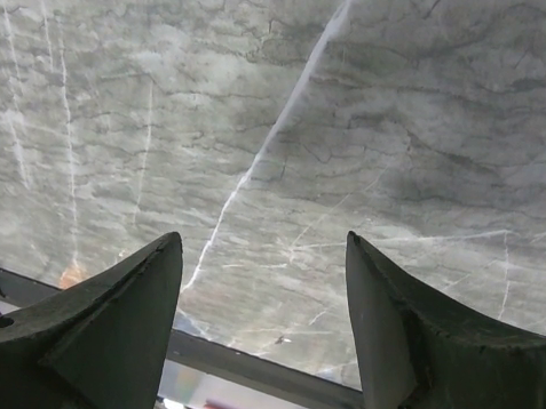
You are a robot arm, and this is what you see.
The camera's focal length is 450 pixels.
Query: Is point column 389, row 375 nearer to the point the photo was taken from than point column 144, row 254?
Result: Yes.
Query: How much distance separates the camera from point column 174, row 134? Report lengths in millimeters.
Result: Approximately 165 millimeters.
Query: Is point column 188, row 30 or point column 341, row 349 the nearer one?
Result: Point column 188, row 30.
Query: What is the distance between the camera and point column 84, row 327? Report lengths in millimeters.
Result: Approximately 77 millimeters.
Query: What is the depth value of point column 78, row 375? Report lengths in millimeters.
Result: Approximately 76 millimeters.
